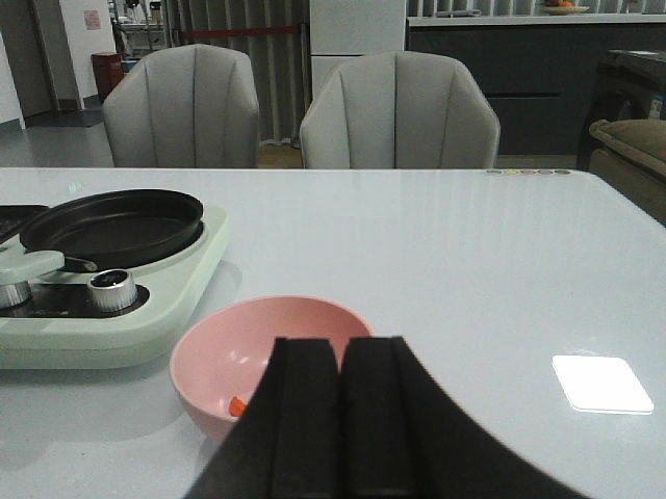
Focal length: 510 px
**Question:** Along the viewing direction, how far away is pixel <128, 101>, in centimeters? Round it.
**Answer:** Somewhere near 152 cm.

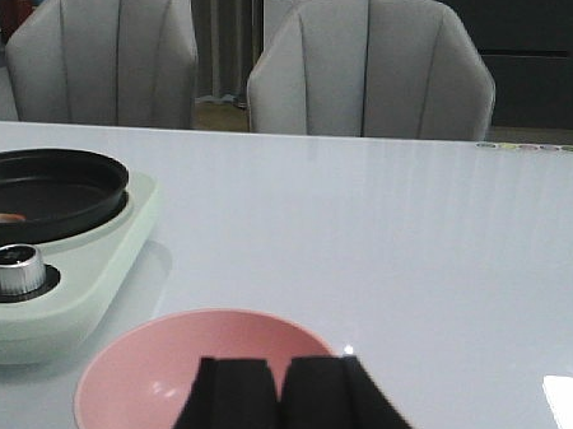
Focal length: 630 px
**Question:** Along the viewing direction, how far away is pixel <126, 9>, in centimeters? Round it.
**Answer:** Somewhere near 153 cm.

